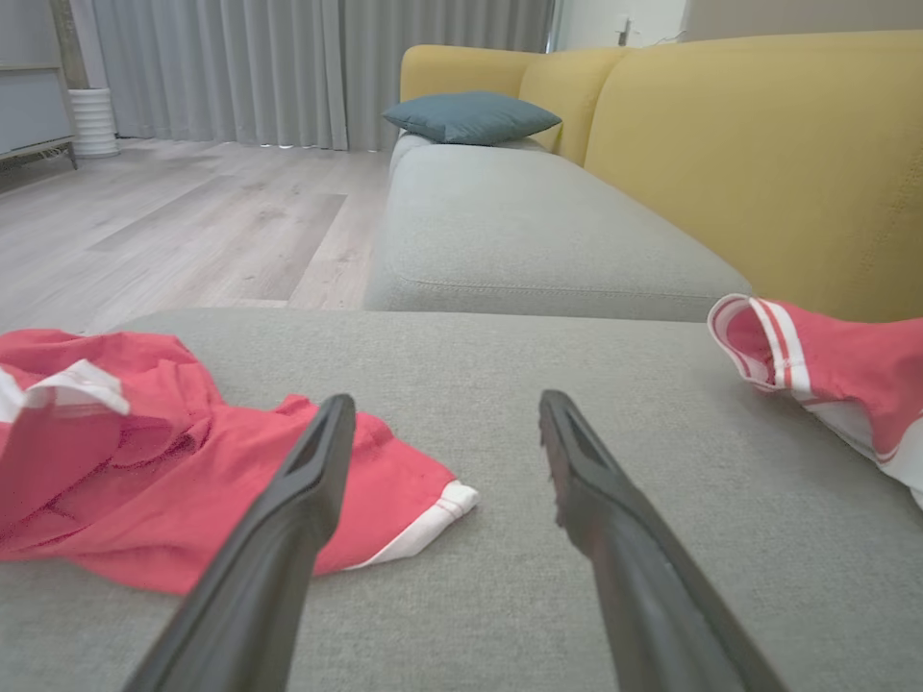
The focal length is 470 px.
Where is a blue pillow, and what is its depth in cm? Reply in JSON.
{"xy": [476, 116], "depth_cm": 155.8}
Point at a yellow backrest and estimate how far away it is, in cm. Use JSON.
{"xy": [843, 152], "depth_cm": 58.1}
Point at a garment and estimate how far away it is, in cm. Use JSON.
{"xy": [65, 445], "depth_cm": 19.9}
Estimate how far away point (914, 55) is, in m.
0.52
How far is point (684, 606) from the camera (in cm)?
6.1
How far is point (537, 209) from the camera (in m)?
0.80
